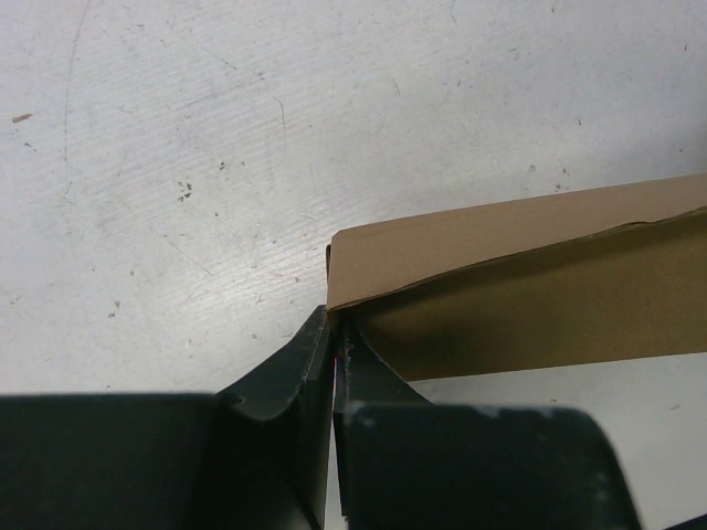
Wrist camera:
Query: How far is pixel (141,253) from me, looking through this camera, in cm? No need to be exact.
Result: I'd estimate 25 cm.
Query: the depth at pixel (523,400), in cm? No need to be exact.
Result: About 24 cm.
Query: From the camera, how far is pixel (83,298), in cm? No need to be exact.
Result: Close to 25 cm.
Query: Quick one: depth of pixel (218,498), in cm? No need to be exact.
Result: Looks like 4 cm.
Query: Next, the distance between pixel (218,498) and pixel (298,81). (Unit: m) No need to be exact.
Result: ~0.25 m
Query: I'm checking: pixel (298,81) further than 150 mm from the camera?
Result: Yes
